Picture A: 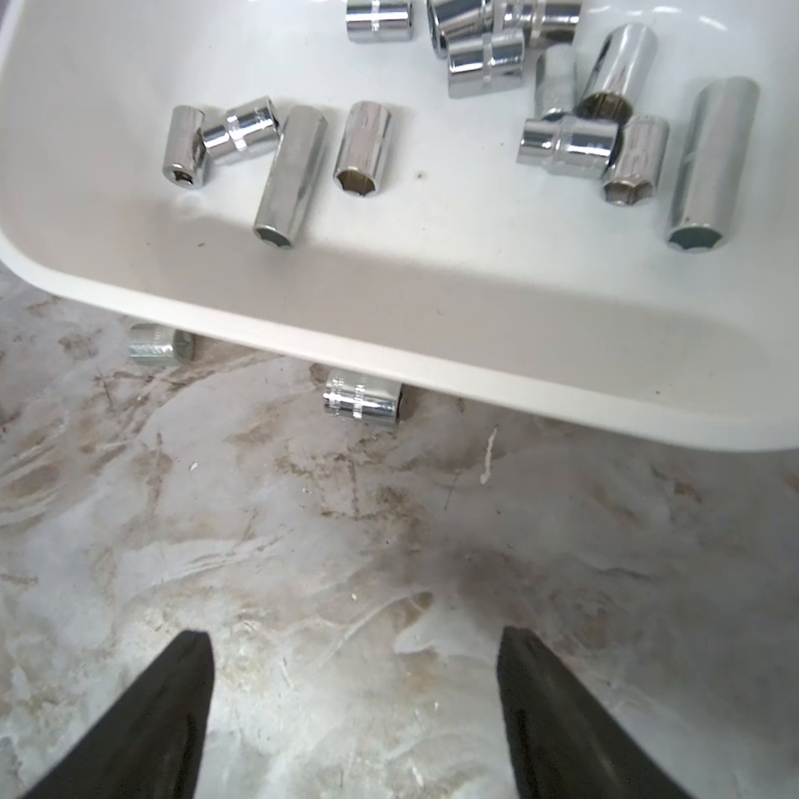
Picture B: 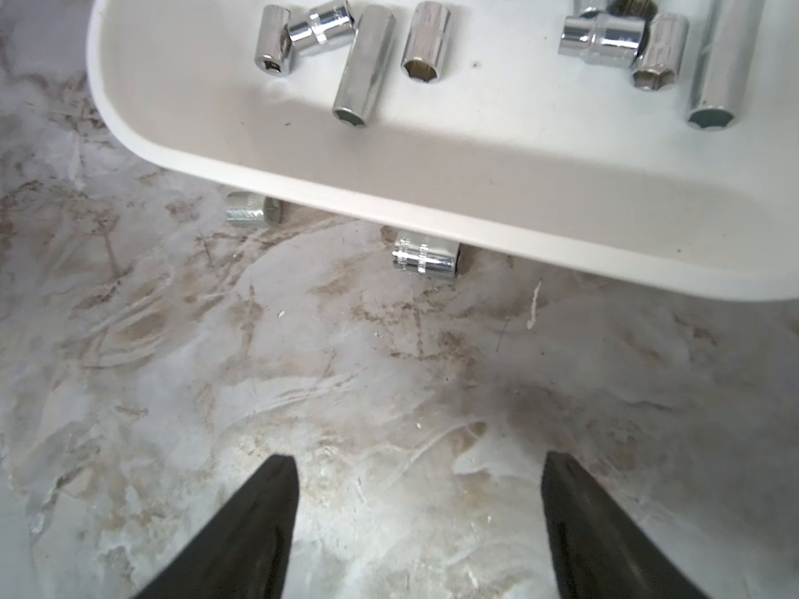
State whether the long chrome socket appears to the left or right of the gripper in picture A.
Right.
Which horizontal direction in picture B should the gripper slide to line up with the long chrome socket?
Right.
